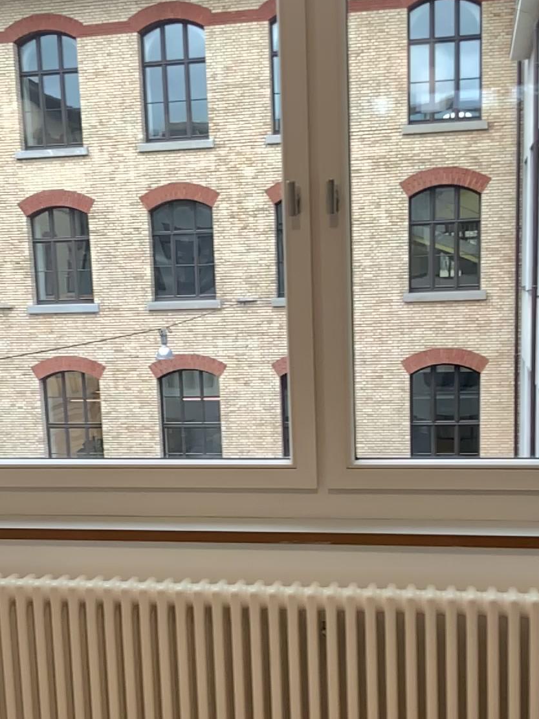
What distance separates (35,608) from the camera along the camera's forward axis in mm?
2504

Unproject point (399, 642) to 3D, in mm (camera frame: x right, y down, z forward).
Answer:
(305, 665, 2383)

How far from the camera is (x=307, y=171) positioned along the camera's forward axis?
244cm

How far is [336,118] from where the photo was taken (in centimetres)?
247

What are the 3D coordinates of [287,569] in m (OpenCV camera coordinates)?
(0.04, 0.51, 2.49)

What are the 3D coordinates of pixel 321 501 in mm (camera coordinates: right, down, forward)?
(129, 352, 2531)

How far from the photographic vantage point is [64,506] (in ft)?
8.65

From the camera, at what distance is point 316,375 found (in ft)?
8.23

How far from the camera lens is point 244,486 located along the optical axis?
2560 millimetres

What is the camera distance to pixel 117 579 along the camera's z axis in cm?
252

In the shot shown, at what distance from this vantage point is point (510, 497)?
8.05 feet

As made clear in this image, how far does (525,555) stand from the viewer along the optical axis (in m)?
2.41
